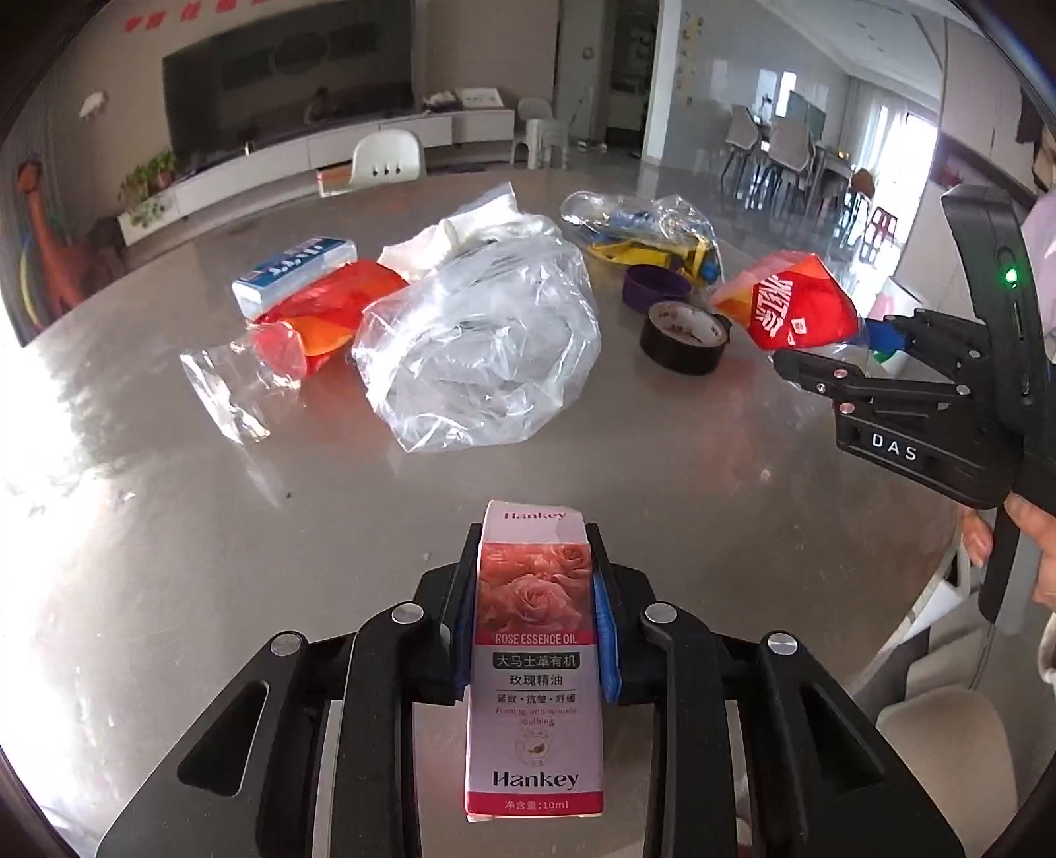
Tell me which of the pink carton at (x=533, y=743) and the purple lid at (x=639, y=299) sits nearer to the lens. the pink carton
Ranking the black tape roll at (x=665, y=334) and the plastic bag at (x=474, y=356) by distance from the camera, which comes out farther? the black tape roll
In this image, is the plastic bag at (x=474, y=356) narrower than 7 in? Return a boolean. true
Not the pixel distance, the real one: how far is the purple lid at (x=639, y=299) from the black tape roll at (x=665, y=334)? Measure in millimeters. 54 mm
